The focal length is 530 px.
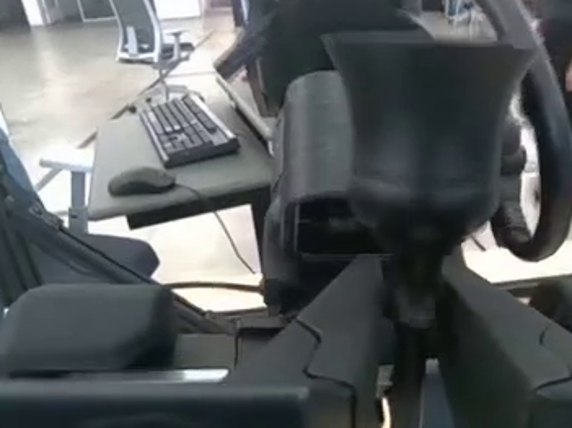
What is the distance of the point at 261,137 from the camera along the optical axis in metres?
1.144

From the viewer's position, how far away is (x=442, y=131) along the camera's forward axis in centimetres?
7.7

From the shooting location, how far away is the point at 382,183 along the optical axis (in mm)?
84

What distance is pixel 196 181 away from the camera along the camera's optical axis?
1.051 metres

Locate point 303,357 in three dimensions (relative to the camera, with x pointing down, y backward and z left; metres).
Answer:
(0.017, -0.066, -0.002)

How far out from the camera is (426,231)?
0.275ft

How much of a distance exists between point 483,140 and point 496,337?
0.030 metres

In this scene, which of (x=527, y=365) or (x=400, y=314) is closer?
(x=527, y=365)

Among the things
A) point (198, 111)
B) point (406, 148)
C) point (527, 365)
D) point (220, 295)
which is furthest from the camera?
point (198, 111)

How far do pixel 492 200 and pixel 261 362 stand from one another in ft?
0.147

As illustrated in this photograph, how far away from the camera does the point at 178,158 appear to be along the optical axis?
1.128 meters

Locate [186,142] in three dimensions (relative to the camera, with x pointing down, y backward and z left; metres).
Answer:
(-0.154, -1.160, 0.208)

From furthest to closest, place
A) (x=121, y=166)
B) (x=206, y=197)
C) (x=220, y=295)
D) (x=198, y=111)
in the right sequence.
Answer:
(x=198, y=111) > (x=121, y=166) > (x=206, y=197) > (x=220, y=295)

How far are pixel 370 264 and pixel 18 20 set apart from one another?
654.4 cm

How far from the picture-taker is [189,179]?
1.054 meters

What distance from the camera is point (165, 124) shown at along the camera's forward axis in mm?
1320

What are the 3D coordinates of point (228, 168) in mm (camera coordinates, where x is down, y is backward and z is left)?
(-92, -1082, 111)

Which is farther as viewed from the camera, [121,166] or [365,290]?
[121,166]

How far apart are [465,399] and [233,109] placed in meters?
1.348

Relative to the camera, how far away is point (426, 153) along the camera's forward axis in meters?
0.079

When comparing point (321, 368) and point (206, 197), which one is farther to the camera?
point (206, 197)

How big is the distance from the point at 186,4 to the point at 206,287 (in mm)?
5139

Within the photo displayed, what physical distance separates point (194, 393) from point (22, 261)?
65.8 cm
